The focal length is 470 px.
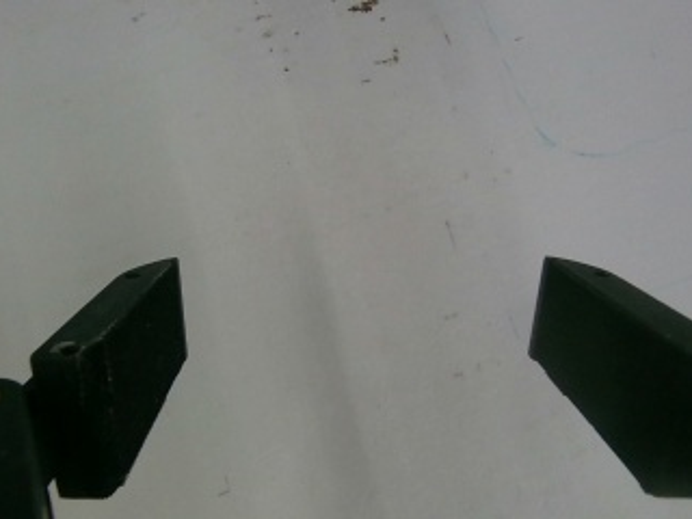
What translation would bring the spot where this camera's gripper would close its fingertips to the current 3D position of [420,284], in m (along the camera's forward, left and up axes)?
(0.115, -0.034, -0.005)

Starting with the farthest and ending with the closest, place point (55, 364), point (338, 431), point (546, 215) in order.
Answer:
point (546, 215), point (338, 431), point (55, 364)

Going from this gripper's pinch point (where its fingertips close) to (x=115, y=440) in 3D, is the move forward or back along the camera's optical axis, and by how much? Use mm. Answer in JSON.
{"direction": "back", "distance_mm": 44}

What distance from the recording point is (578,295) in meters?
0.090

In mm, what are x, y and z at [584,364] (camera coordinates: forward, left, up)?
(89, -44, -19)

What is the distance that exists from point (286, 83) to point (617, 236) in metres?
0.184

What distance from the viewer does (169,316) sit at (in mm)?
90

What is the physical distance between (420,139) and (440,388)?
0.401 ft

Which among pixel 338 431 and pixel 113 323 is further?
pixel 338 431

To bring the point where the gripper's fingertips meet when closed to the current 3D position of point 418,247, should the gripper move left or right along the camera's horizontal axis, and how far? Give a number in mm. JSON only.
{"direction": "right", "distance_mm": 33}

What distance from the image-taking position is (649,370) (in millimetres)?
75

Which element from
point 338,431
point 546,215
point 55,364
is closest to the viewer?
point 55,364

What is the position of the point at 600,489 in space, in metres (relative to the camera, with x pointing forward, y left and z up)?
(0.220, -0.115, -0.105)

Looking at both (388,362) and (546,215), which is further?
(546,215)

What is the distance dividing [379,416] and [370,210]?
9.6 cm

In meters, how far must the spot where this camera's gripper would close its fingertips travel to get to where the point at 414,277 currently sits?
0.119

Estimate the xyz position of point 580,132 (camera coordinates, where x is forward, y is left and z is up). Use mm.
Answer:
(252, -121, 66)

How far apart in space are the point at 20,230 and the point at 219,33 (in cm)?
13.9

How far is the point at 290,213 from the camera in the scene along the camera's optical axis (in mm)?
227

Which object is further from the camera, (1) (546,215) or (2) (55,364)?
(1) (546,215)

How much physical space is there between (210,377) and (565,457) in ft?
0.545

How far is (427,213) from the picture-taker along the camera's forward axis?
23.4 cm

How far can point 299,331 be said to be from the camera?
0.217m

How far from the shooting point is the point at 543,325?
10.2 centimetres

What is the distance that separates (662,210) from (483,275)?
10.2 centimetres

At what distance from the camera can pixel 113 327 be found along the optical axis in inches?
2.73

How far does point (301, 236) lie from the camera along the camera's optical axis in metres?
0.225
